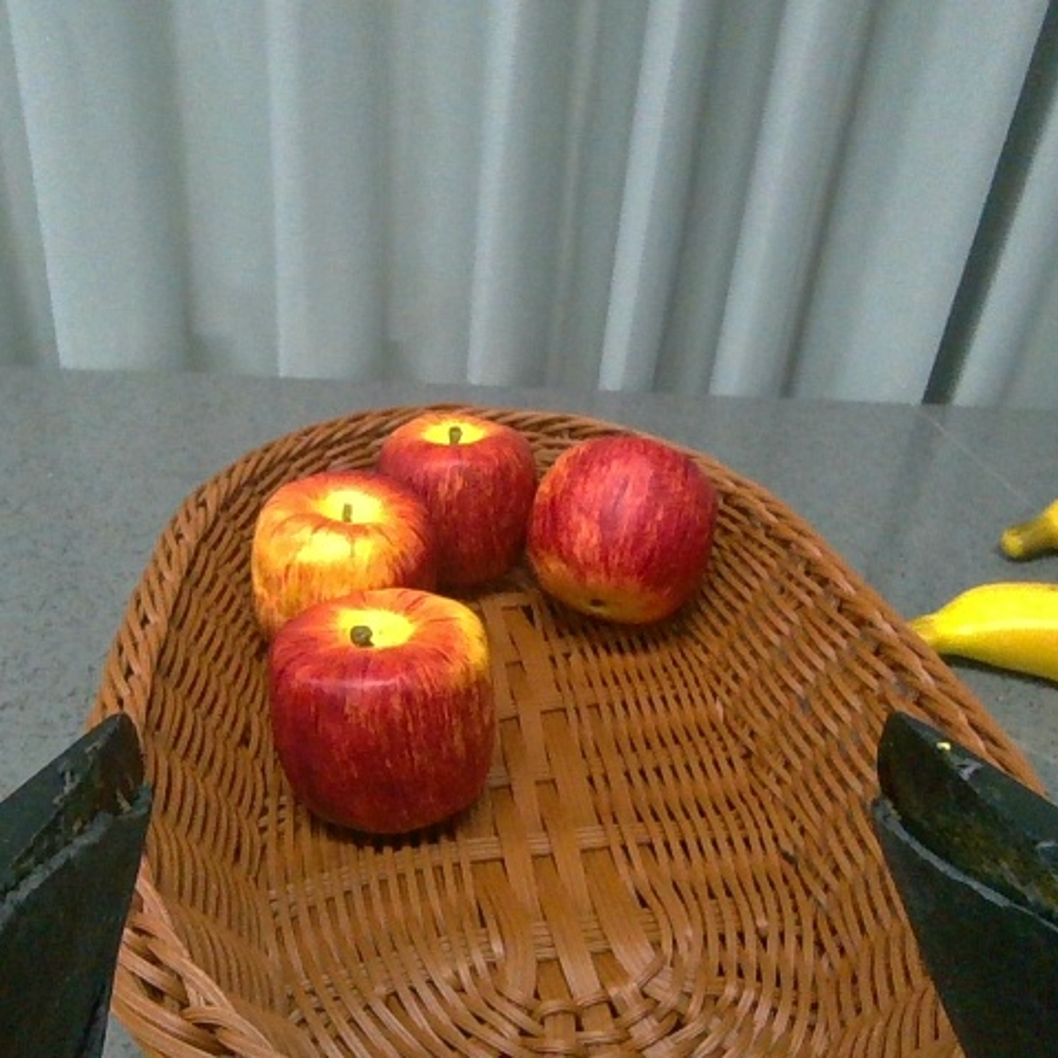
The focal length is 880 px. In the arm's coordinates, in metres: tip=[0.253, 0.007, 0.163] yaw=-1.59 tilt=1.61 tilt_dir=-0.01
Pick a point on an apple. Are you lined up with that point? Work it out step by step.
Apple: at (380, 673)
Spot straight below the gripper: below the picture
Error right in the picture ≈ -0.016 m
Error up in the picture ≈ 0.113 m
Picture right, in the arm's axes = (cos(yaw), sin(yaw)) = (cos(-1.59), sin(-1.59)) = (-0.019, -1.000)
Picture up, in the arm's axes = (-sin(yaw), cos(yaw)) = (1.000, -0.019)
Move = error right × picture right + error up × picture up = -0.016 × (-0.019, -1.000) + 0.113 × (1.000, -0.019) = (0.113, 0.014) m
New position = tip + move = (0.253, 0.007) + (0.113, 0.014) = (0.366, 0.021) m
Distance to move = √(0.113² + 0.014²) = 0.114 m
Lined up (within 0.02 m)? 0.114 ≥ 0.02, so no
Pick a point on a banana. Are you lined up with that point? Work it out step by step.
Banana: at (1056, 633)
Spot straight below the gripper: below the picture
Error right in the picture ≈ 0.250 m
Error up in the picture ≈ 0.211 m
Picture right, in the arm's axes = (cos(yaw), sin(yaw)) = (cos(-1.59), sin(-1.59)) = (-0.019, -1.000)
Picture up, in the arm's axes = (-sin(yaw), cos(yaw)) = (1.000, -0.019)
Move = error right × picture right + error up × picture up = 0.250 × (-0.019, -1.000) + 0.211 × (1.000, -0.019) = (0.206, -0.254) m
New position = tip + move = (0.253, 0.007) + (0.206, -0.254) = (0.459, -0.247) m
Distance to move = √(0.206² + (-0.254)²) = 0.327 m
Lined up (within 0.02 m)? 0.327 ≥ 0.02, so no
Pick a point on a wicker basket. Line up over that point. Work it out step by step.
Wicker basket: at (664, 882)
Spot straight below the gripper: below the picture
Error right in the picture ≈ 0.067 m
Error up in the picture ≈ 0.098 m
Picture right, in the arm's axes = (cos(yaw), sin(yaw)) = (cos(-1.59), sin(-1.59)) = (-0.019, -1.000)
Picture up, in the arm's axes = (-sin(yaw), cos(yaw)) = (1.000, -0.019)
Move = error right × picture right + error up × picture up = 0.067 × (-0.019, -1.000) + 0.098 × (1.000, -0.019) = (0.097, -0.069) m
New position = tip + move = (0.253, 0.007) + (0.097, -0.069) = (0.350, -0.062) m
Distance to move = √(0.097² + (-0.069)²) = 0.119 m
Lined up before the move (within 0.02 m)? 0.119 ≥ 0.02, so no
